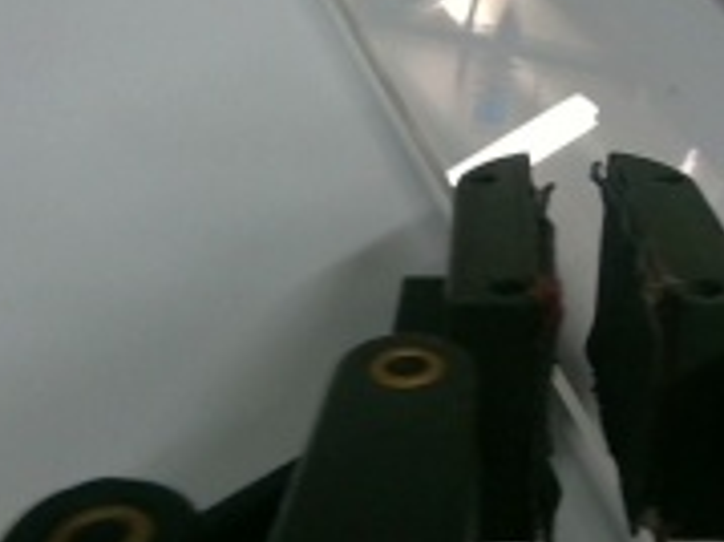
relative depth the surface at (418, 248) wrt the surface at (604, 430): 3 centimeters
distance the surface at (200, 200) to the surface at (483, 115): 4 centimeters
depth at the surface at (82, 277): 13 centimeters
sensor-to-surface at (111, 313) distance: 13 centimeters
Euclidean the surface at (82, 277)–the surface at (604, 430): 8 centimeters
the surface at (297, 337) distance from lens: 11 centimeters
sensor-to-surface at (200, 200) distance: 13 centimeters
